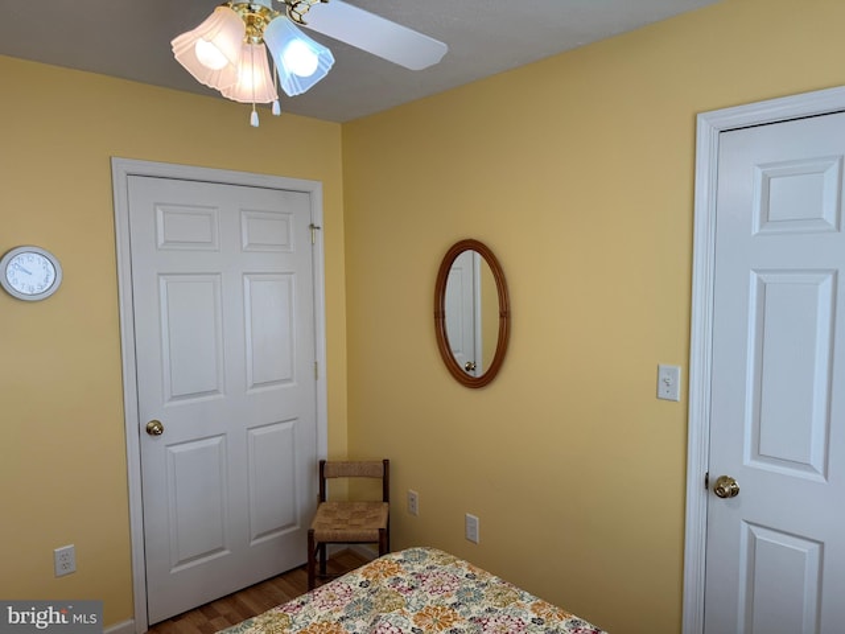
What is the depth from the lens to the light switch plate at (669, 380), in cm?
188.5
